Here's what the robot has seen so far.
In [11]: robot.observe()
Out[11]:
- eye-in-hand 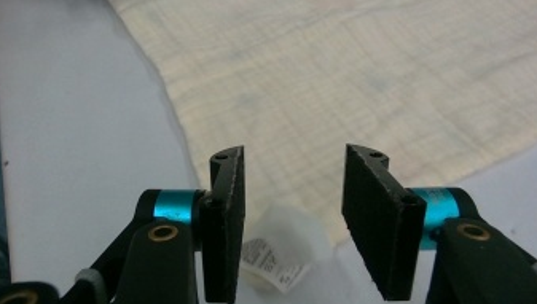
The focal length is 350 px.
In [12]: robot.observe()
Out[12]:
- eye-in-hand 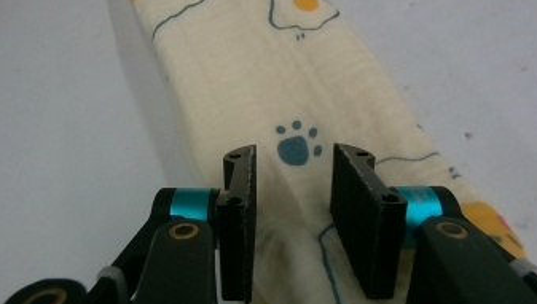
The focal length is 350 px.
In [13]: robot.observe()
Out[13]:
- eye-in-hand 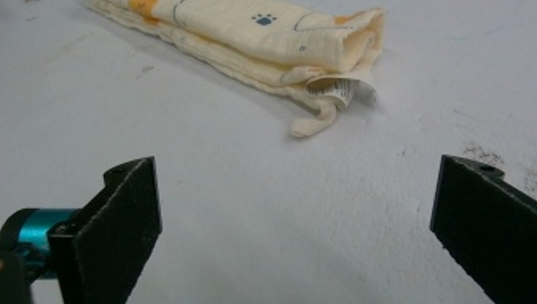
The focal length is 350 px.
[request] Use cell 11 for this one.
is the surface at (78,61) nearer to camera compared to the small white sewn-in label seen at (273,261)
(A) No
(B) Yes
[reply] (A)
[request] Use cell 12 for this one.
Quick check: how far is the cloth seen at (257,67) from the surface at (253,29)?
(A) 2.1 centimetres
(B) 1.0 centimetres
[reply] (A)
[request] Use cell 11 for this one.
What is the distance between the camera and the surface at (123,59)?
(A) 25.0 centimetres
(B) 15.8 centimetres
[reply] (A)
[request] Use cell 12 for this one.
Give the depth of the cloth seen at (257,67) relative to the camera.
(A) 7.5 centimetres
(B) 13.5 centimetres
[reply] (B)
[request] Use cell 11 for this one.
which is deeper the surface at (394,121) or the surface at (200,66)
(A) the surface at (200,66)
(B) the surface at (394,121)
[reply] (A)
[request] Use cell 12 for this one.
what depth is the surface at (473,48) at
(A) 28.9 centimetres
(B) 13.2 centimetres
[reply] (B)
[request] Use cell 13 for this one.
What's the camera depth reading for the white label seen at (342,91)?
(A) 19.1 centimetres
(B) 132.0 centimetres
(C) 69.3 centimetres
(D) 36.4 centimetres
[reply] (A)
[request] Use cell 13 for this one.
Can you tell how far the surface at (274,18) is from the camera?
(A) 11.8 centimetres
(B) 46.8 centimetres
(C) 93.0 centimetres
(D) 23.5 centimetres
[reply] (D)
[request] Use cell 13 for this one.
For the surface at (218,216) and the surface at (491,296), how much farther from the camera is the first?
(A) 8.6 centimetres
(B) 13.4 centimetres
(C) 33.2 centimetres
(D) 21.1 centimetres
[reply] (A)
